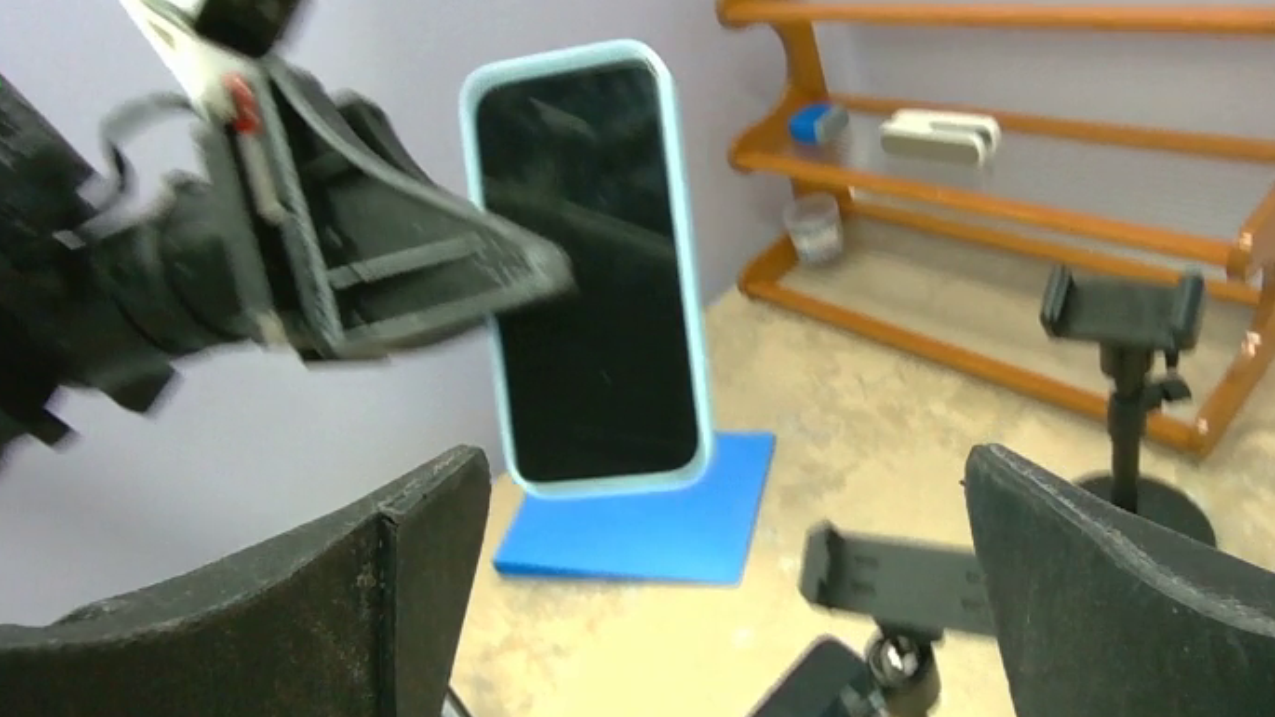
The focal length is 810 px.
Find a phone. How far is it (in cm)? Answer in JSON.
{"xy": [570, 112], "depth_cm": 27.4}
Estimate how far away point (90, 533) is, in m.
0.614
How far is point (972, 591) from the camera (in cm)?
26.0
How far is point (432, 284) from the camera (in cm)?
27.3
